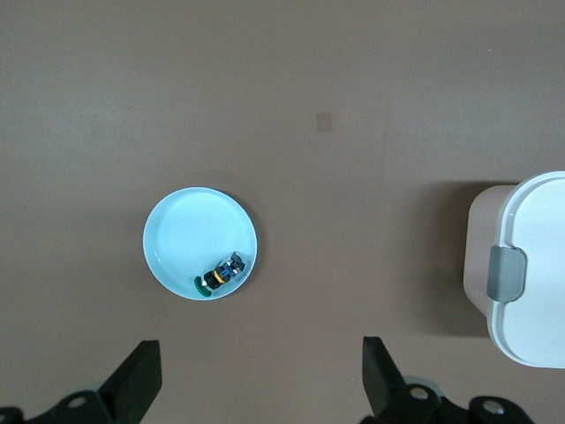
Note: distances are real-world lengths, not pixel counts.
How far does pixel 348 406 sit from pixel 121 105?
0.631 meters

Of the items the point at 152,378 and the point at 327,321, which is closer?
the point at 152,378

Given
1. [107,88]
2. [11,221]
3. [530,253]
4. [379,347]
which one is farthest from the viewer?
[11,221]

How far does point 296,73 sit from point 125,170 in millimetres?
314

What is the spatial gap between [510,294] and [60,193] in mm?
673

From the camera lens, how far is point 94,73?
0.537m

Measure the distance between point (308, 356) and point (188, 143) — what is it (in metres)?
0.407

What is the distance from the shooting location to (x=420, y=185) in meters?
0.535

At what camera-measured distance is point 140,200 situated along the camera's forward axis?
0.561 m

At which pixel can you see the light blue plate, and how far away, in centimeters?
(190, 233), 56.0 centimeters

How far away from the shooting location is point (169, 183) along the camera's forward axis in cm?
55.5

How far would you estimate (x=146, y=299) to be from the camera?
1.916 feet

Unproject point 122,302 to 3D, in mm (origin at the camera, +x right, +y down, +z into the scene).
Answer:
(-281, 150, 587)

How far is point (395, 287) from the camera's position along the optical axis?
0.559m

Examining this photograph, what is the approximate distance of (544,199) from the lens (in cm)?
38.1

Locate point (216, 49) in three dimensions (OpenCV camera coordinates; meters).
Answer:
(-0.105, -0.256, 0.523)

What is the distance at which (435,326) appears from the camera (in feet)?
1.851
